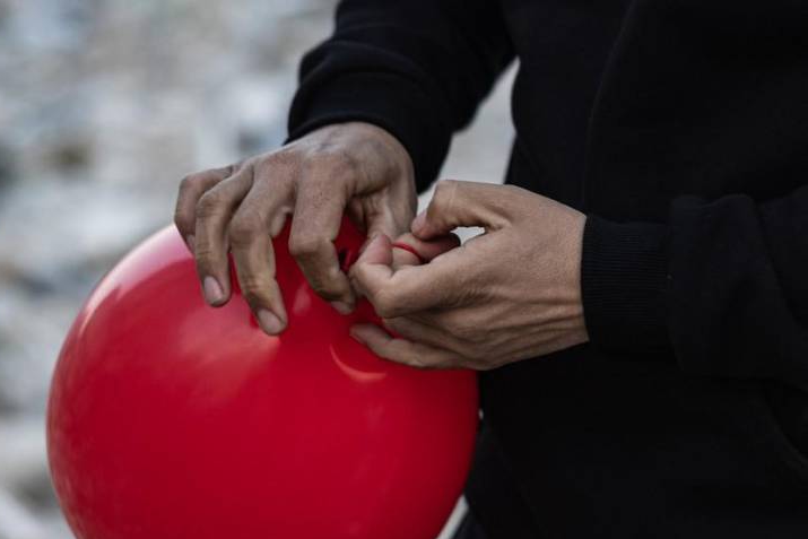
Operator: Guess how far the red balloon at (248, 449) is from the lens. Give it in centimetres.
Robot: approx. 111.4cm
